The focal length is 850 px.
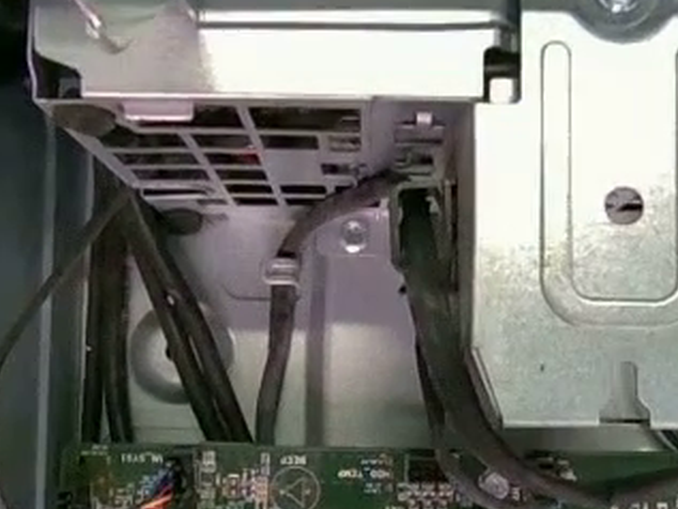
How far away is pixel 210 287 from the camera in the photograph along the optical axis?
0.24m

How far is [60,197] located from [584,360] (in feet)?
0.47

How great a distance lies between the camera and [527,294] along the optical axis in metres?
0.14

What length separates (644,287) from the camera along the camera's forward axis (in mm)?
135

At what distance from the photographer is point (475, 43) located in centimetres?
14.3

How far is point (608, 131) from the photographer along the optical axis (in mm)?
139

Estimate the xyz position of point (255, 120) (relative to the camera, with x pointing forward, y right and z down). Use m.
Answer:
(0.157, -0.015, -0.024)

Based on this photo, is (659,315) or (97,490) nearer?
(659,315)

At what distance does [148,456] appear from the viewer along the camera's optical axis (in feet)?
0.70

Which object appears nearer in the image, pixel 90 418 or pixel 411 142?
pixel 411 142

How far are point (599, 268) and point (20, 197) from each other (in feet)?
0.44

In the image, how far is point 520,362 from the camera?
13.3 cm

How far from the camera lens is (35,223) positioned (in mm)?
208

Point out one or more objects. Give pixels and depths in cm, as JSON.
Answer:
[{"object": "metal drive cage", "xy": [617, 217], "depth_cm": 13.8}]

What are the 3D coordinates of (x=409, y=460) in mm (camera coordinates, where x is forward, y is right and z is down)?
(210, 18, 52)

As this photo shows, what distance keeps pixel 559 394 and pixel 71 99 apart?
0.09 metres

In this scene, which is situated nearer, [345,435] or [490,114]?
[490,114]

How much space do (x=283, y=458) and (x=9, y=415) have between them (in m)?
0.07
